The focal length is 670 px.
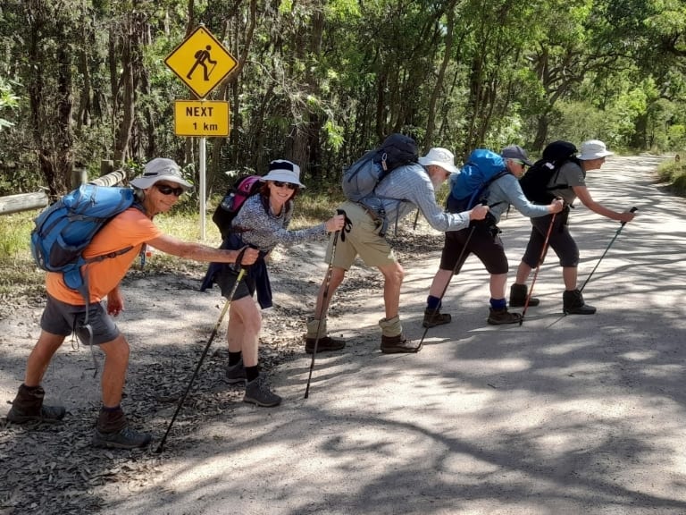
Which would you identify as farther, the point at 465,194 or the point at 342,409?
the point at 465,194

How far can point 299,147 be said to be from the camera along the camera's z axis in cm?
1492

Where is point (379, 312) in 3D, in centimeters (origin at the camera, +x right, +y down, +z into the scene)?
(42, 64, 771)

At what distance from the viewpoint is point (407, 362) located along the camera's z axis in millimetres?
5750

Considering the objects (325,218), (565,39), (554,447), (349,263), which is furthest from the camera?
(565,39)

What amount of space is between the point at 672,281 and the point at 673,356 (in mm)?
2966

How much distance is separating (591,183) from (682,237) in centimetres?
1300

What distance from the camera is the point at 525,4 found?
1791cm

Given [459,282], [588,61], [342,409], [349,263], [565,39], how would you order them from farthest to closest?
1. [588,61]
2. [565,39]
3. [459,282]
4. [349,263]
5. [342,409]

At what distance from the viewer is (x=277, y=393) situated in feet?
17.1

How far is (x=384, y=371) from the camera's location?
554 cm

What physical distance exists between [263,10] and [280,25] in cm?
55

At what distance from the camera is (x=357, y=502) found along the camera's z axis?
3508 millimetres

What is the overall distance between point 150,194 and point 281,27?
10.6m

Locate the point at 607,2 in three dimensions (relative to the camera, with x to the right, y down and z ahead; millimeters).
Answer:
(9573, -9218, 24078)

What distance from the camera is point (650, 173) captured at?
32.1 m

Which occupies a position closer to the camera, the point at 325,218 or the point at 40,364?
the point at 40,364

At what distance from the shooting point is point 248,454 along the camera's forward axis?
162 inches

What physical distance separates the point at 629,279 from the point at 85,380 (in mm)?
6444

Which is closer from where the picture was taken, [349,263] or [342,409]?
[342,409]

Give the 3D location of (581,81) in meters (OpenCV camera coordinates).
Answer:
(16.10, -11.82, 44.88)

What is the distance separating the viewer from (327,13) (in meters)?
14.6

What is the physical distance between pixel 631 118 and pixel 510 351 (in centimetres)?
6405
